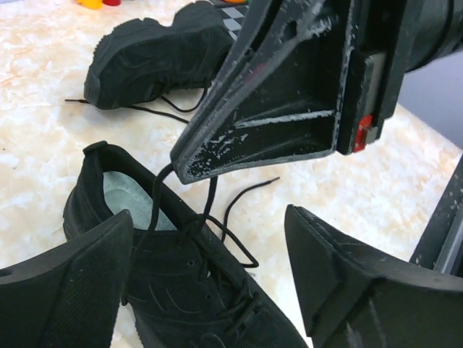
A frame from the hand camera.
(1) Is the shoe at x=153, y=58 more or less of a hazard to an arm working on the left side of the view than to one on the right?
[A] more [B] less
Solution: A
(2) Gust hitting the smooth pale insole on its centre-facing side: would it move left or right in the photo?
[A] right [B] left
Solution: B
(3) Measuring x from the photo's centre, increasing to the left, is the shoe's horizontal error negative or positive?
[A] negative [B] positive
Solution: B
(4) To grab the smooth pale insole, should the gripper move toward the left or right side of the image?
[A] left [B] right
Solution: A
